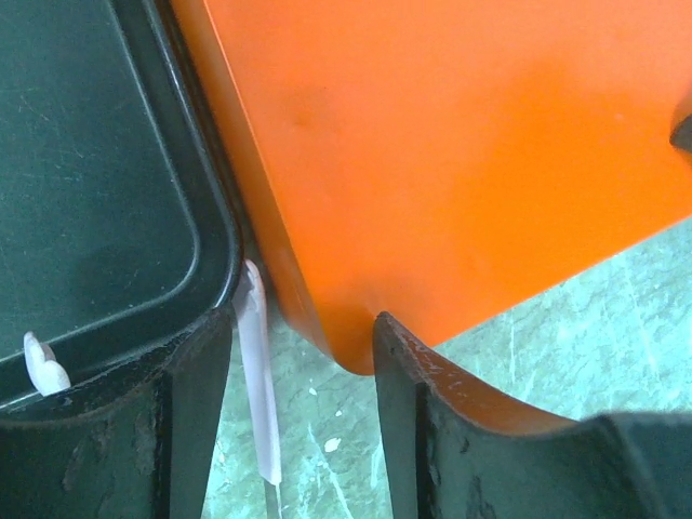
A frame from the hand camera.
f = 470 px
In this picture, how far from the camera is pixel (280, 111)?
~0.138 meters
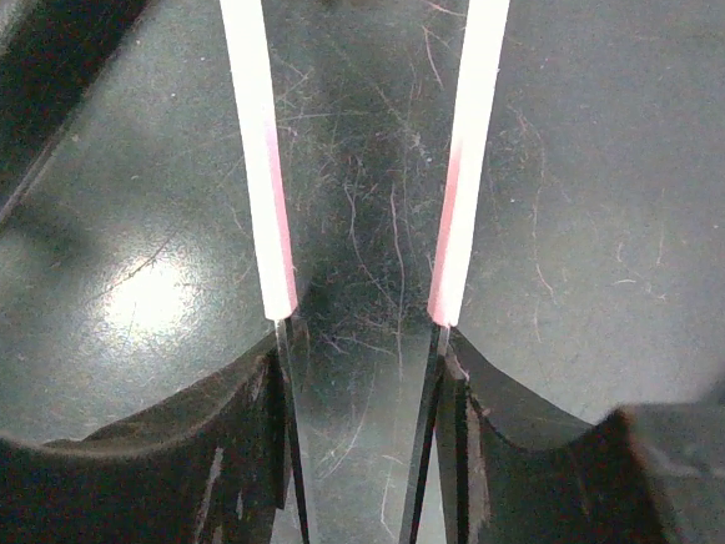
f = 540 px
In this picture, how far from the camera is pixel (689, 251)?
~0.156 meters
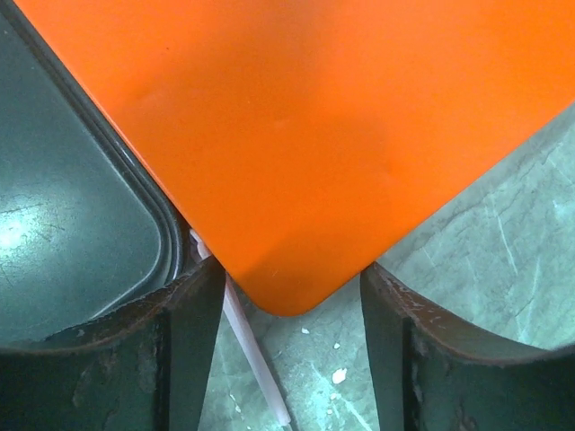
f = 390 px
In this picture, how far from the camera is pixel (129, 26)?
~0.119 meters
